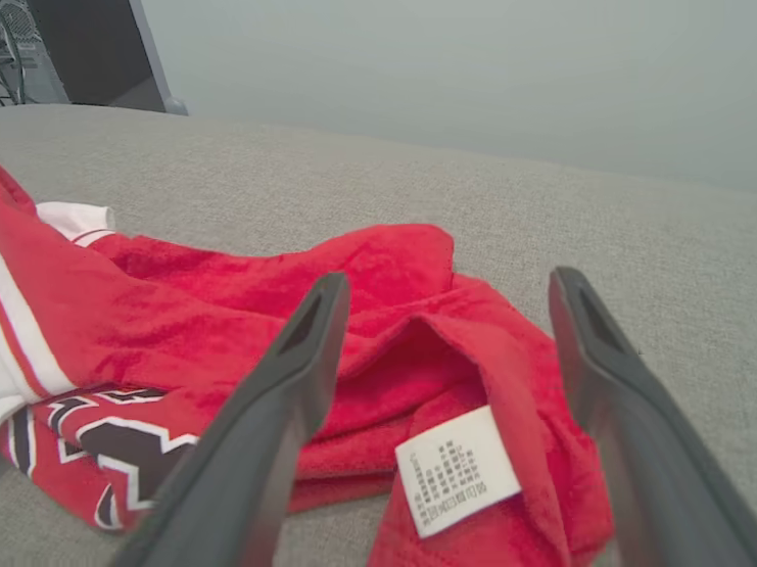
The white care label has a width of 0.031 m.
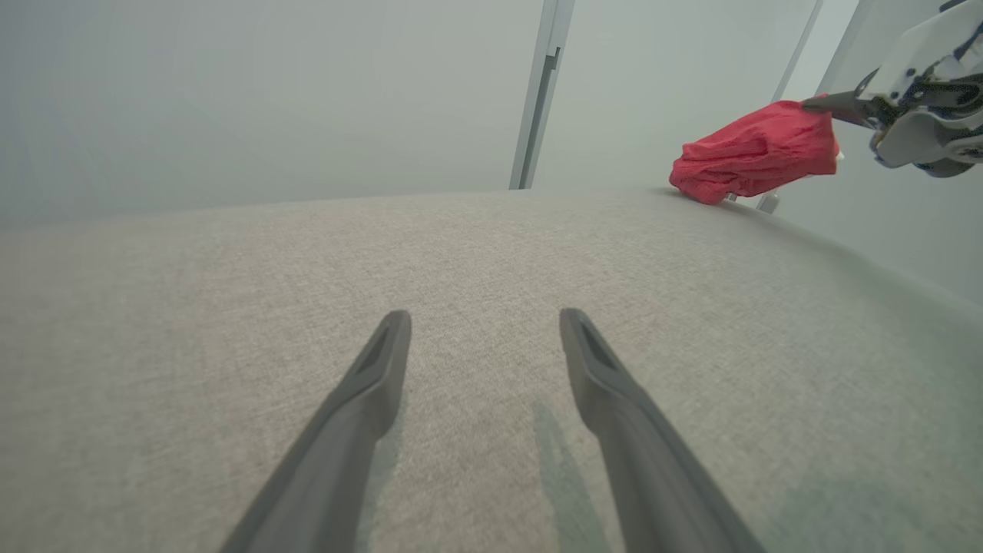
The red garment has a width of 0.079 m.
